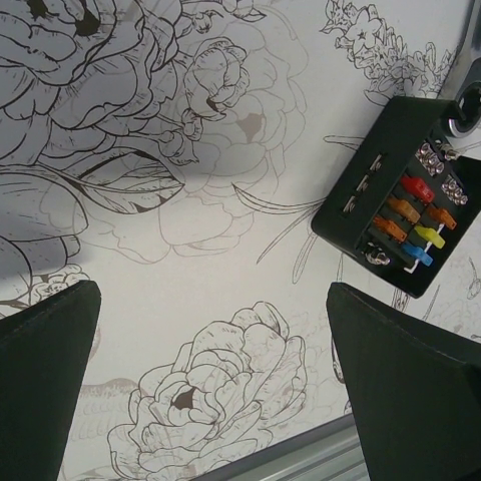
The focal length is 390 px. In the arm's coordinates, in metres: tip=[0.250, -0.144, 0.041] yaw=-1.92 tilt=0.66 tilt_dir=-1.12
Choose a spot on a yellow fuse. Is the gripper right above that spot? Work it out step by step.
Yellow fuse: pixel (429, 234)
Where the gripper would land: (163, 251)
Error right in the picture: about 0.145 m
Error up in the picture: about -0.010 m, after correcting for the viewing angle (in raw pixels, the point is above the landing spot)
Picture right, in the arm's axes = (cos(yaw), sin(yaw)) = (cos(-1.92), sin(-1.92)) = (-0.342, -0.940)
Picture up, in the arm's axes = (-sin(yaw), cos(yaw)) = (0.940, -0.342)
Move = error right * picture right + error up * picture up = 0.145 * (-0.342, -0.940) + (-0.010) * (0.940, -0.342) = (-0.059, -0.133) m
New position = tip + move = (0.250, -0.144) + (-0.059, -0.133) = (0.191, -0.277) m
Distance to move = sqrt((-0.059)^2 + (-0.133)^2) = 0.145 m
Lined up (within 0.02 m)? 0.145 >= 0.02, so no
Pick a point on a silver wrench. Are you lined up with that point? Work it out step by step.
Silver wrench: pixel (467, 85)
Where the gripper would land: (163, 251)
Error right in the picture: about 0.181 m
Error up in the picture: about 0.067 m
Picture right, in the arm's axes = (cos(yaw), sin(yaw)) = (cos(-1.92), sin(-1.92)) = (-0.342, -0.940)
Picture up, in the arm's axes = (-sin(yaw), cos(yaw)) = (0.940, -0.342)
Move = error right * picture right + error up * picture up = 0.181 * (-0.342, -0.940) + 0.067 * (0.940, -0.342) = (0.001, -0.193) m
New position = tip + move = (0.250, -0.144) + (0.001, -0.193) = (0.251, -0.337) m
Distance to move = sqrt(0.001^2 + (-0.193)^2) = 0.193 m
Lined up (within 0.02 m)? 0.193 >= 0.02, so no
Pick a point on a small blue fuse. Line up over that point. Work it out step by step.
Small blue fuse: pixel (413, 251)
Where the gripper would land: (163, 251)
Error right in the picture: about 0.138 m
Error up in the picture: about -0.020 m
Picture right, in the arm's axes = (cos(yaw), sin(yaw)) = (cos(-1.92), sin(-1.92)) = (-0.342, -0.940)
Picture up, in the arm's axes = (-sin(yaw), cos(yaw)) = (0.940, -0.342)
Move = error right * picture right + error up * picture up = 0.138 * (-0.342, -0.940) + (-0.020) * (0.940, -0.342) = (-0.066, -0.123) m
New position = tip + move = (0.250, -0.144) + (-0.066, -0.123) = (0.184, -0.267) m
Distance to move = sqrt((-0.066)^2 + (-0.123)^2) = 0.140 m
Lined up to begin with (within 0.02 m)? 0.140 >= 0.02, so no
